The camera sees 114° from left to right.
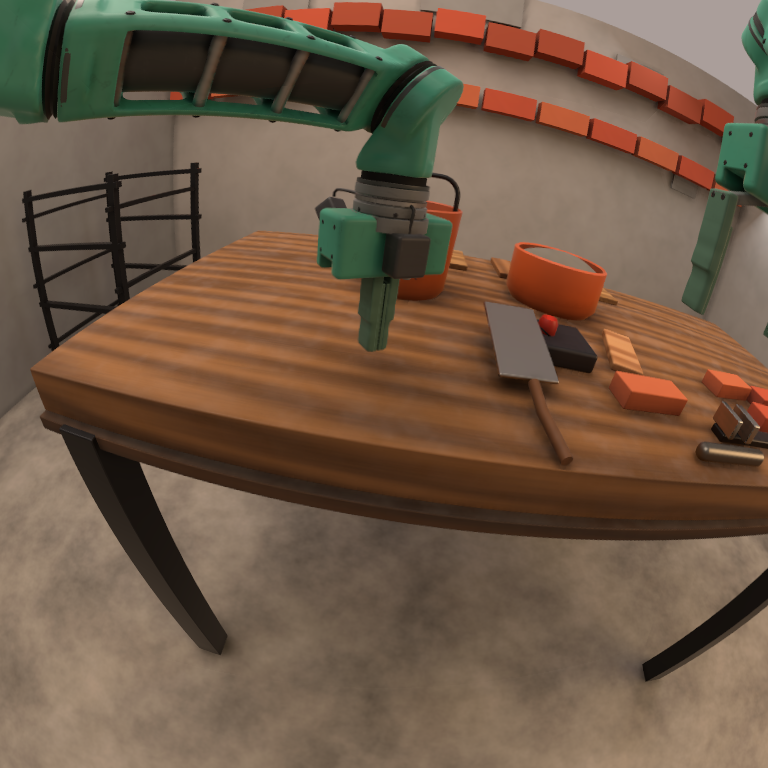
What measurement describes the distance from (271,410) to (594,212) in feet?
8.247

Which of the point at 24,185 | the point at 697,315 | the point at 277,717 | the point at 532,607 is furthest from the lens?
the point at 697,315

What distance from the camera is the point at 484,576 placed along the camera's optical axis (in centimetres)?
100.5

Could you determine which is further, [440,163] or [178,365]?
[440,163]

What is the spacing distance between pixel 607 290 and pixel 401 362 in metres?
0.753

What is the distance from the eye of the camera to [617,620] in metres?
0.861

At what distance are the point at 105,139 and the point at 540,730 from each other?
3.029 metres

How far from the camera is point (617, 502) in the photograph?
1.021ft

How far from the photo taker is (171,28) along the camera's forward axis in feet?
0.360

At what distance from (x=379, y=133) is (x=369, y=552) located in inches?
41.12

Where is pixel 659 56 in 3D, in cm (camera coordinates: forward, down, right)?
(136.7, -208.6, 175.5)

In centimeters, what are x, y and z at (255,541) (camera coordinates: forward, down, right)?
(102.0, 45.8, -37.4)

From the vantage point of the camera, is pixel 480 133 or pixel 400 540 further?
pixel 480 133

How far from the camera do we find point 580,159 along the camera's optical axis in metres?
1.888

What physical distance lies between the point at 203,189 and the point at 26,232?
4.377 ft

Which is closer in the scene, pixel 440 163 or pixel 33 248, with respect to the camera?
pixel 33 248

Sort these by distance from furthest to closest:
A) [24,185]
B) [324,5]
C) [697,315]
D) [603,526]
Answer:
[697,315]
[324,5]
[24,185]
[603,526]

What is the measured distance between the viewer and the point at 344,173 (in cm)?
213.8

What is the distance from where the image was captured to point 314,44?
160 millimetres

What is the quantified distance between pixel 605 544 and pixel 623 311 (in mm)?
846

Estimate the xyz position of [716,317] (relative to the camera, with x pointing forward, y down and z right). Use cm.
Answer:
(212.0, -49.9, 249.5)

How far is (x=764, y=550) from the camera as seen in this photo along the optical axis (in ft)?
3.330

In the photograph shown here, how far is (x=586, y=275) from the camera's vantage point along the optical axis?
556 mm
